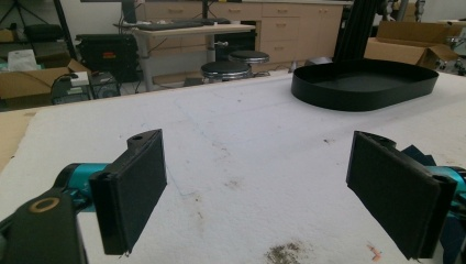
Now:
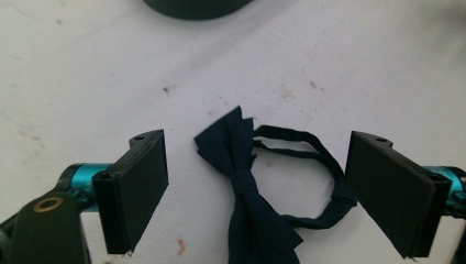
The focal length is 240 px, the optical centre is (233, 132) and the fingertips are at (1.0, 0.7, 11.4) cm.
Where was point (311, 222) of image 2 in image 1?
out of view
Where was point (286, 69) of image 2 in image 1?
[440, 146]
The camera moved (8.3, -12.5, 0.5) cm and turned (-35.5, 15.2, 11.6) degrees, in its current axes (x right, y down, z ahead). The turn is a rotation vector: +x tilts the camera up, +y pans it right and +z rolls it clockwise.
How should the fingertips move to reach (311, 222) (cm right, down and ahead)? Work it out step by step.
In image 1: out of view, so can't triangulate
Estimated depth: about 17.5 cm
Right of the camera: about 5.8 cm
Down from the camera: about 6.7 cm
From the fingertips = (right, down, depth) - fingertips = (5.8, 6.7, 17.5) - (1.0, 0.7, 11.4) = (4.8, 6.0, 6.1) cm
Between the fingers? no
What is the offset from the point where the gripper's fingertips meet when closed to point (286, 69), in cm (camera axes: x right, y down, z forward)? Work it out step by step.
In image 1: (440, 146)
Lens distortion: small
Without the rotation = (440, 146) rotated by (35.5, -15.2, -11.6) degrees = (361, -47)
Parallax in y = -47 - 69 = -116 px
Pixels from centre = -47 - 132 = -179 px
Depth = (focal length * move down - pixels from centre * move ahead) / parallax = (240 * (-12.5) - (-179) * 0.5) / (-116) = (-3000 - (-89.5)) / (-116) = -2910.5 / (-116) = 25.1 cm
Right of the camera = (x - centre x) * depth / focal length = (286 - 233) * 25.1 / 240 = 5.5 cm
Down from the camera = (y - centre y) * depth / focal length = (69 - 132) * 25.1 / 240 = -6.6 cm
From the fingertips = (right, down, depth) - fingertips = (5.5, -6.6, 25.1) - (1.0, 0.7, 11.4) = (4.5, -7.3, 13.7) cm
Between the fingers? no
